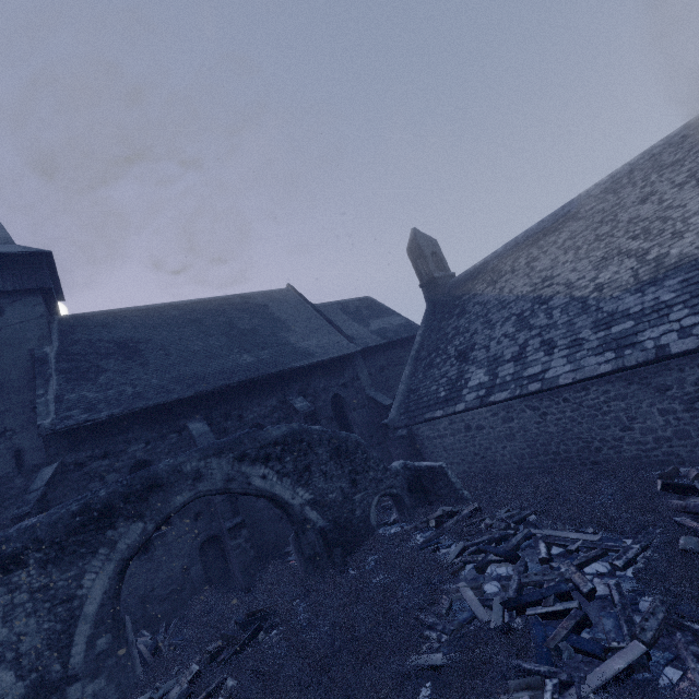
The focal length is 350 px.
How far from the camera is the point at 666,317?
28.4 ft

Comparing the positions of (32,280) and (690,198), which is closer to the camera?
(690,198)

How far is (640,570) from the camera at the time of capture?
5.58 m

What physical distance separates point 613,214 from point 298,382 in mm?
14023

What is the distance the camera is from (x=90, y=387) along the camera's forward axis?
13250 millimetres

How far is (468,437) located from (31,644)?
13.0m

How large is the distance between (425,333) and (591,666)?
15404mm

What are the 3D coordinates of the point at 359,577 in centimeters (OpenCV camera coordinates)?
(27, 590, 906)

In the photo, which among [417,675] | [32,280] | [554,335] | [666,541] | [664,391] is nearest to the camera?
[417,675]

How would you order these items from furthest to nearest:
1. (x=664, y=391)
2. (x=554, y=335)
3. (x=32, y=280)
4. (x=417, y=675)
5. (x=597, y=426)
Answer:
(x=32, y=280), (x=554, y=335), (x=597, y=426), (x=664, y=391), (x=417, y=675)

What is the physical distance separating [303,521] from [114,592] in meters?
4.67

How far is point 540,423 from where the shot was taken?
36.4ft

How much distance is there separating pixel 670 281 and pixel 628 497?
5643mm

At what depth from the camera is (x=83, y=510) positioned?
27.0 ft

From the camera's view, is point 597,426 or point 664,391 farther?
point 597,426

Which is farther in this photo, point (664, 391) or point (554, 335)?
point (554, 335)

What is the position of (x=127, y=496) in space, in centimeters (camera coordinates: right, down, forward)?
(-551, 364, 867)

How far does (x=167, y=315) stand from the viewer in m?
18.2

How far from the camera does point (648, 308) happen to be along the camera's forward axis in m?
9.17

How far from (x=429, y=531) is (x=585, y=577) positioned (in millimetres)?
5194

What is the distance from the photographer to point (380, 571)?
9.02 m

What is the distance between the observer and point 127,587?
1120 cm

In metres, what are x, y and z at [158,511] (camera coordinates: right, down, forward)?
(-4.84, 4.12, 8.88)
